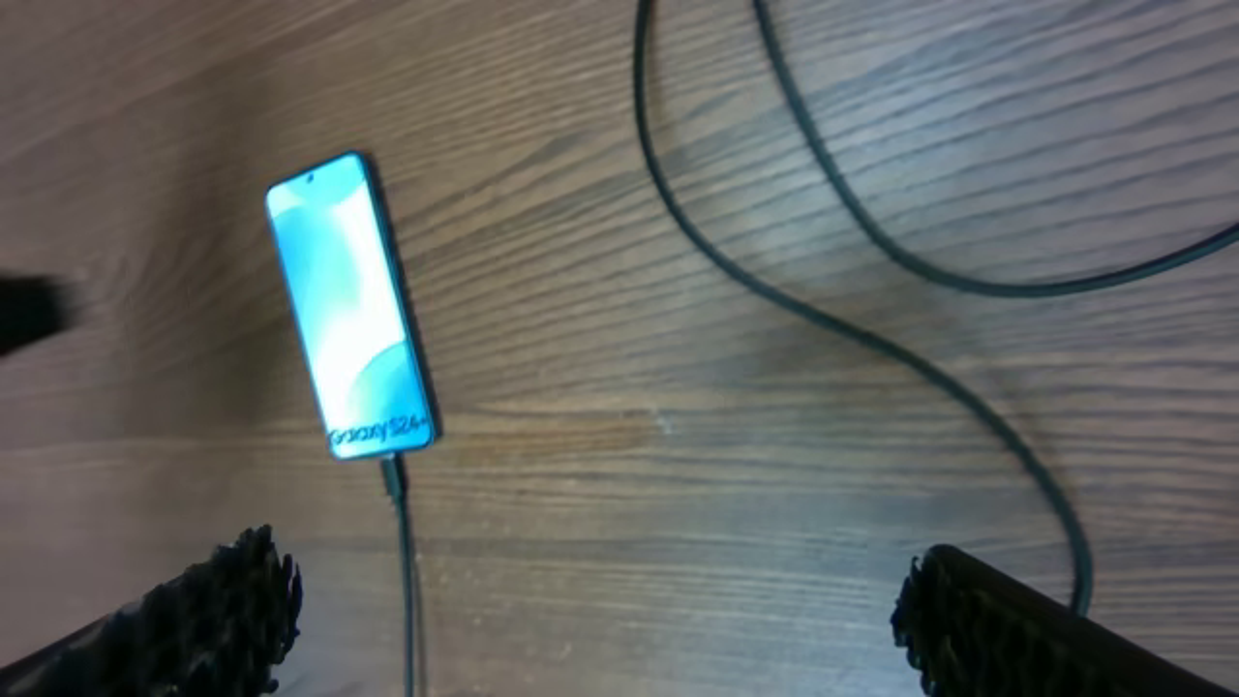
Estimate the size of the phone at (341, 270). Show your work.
True size: about 15.7 cm
Edges: (315, 167), (389, 452)
Size in pixels = sqrt((389 - 315)^2 + (452 - 167)^2) = 294 px
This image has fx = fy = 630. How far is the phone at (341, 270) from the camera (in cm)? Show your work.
Distance from the camera = focal length * true size / size in pixels = 630 * 15.7 / 294 = 33.6 cm
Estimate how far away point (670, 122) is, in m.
0.270
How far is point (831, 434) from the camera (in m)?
0.263
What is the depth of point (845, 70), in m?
0.243
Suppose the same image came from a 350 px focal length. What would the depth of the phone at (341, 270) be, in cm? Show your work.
Distance from the camera = focal length * true size / size in pixels = 350 * 15.7 / 294 = 18.7 cm
